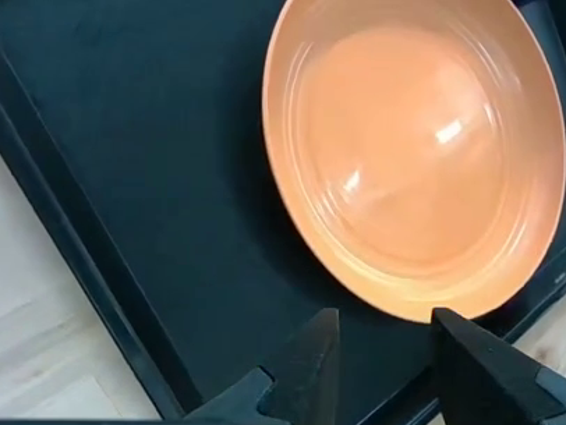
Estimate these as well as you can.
Horizontally, the black tray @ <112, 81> is offset from the gripper to the left.
The gripper's vertical error to the black tray, expressed in its own frame, is 0.059 m up.
The axial distance from the jaws to the black tray is 0.153 m.
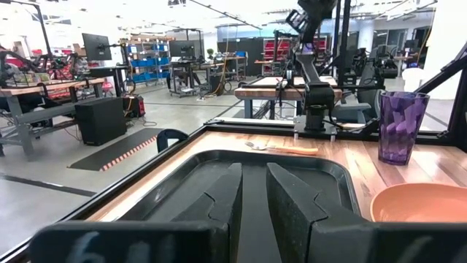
Horizontally, the black tray @ <323, 174> is offset from the gripper to the right.
The axial distance from the jaws to the black tray @ <323, 174> is 0.357 m.
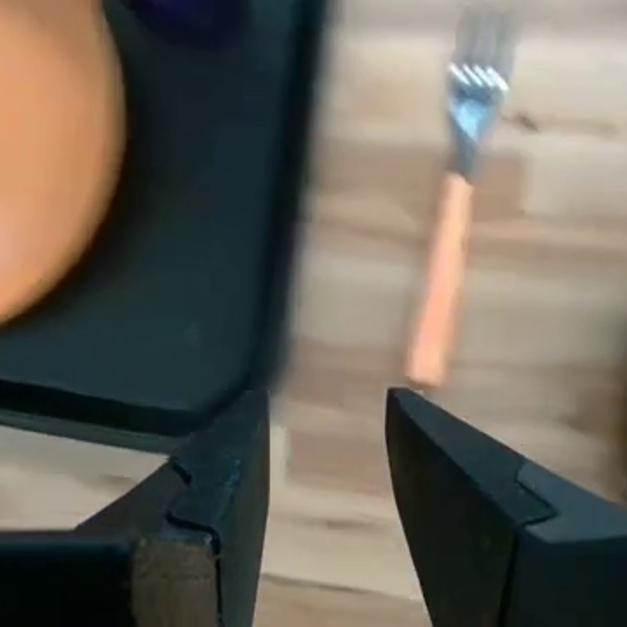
Horizontally, the black tray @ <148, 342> is offset from the gripper to the left.
The axial distance from the jaws to the black tray is 0.211 m.
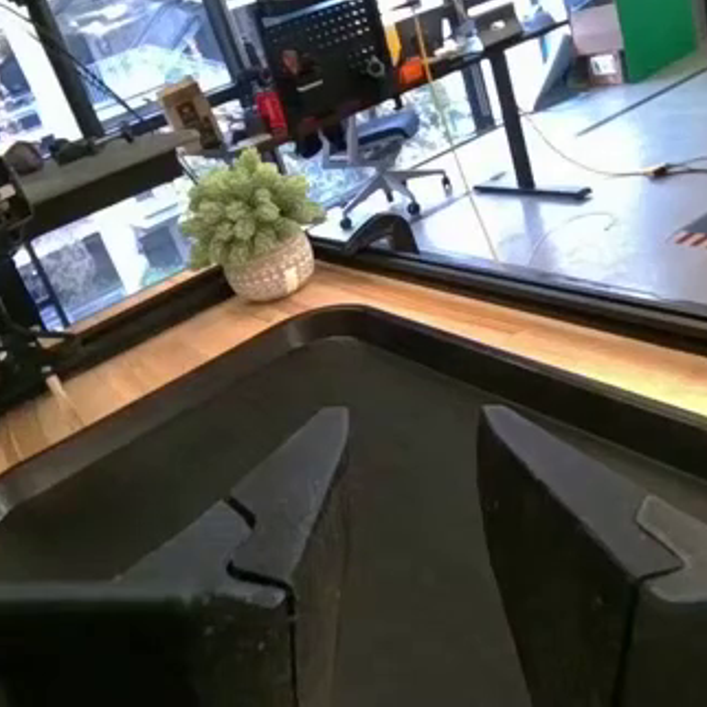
Horizontally, the black tray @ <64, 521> is offset from the gripper to the left.
The axial distance from the jaws to the black tray is 0.306 m.
